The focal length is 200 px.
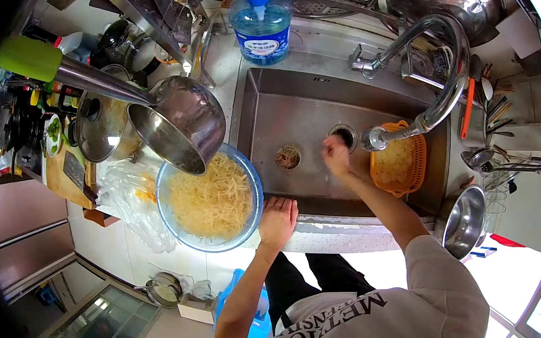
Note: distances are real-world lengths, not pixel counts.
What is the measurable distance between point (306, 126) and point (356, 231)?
373mm

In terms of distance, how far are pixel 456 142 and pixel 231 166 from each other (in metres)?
0.712

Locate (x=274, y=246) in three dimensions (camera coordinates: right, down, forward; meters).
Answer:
(0.007, 0.178, 0.438)

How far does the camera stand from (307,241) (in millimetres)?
489

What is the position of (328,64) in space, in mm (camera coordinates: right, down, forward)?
(144, -268, 449)

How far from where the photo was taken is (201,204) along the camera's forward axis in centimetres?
36.9

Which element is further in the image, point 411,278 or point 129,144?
point 129,144

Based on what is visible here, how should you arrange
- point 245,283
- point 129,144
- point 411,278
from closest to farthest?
point 411,278 < point 245,283 < point 129,144

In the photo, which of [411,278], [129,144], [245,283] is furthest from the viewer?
[129,144]

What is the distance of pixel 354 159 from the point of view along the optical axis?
0.723 m

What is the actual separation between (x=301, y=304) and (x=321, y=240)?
202 millimetres

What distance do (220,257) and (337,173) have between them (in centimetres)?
117.8

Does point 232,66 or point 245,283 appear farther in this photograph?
point 232,66

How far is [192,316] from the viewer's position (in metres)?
1.095

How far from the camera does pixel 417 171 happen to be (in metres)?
0.594

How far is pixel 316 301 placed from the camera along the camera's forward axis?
45.2 cm

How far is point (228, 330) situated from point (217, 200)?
273mm

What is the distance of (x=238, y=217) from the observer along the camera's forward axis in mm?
411

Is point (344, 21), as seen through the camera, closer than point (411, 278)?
No

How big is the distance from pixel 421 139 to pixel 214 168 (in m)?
0.672

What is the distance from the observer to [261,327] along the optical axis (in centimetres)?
84.8

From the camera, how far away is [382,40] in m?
0.416

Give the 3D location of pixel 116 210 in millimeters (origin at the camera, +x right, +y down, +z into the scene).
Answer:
(-463, 125, 463)
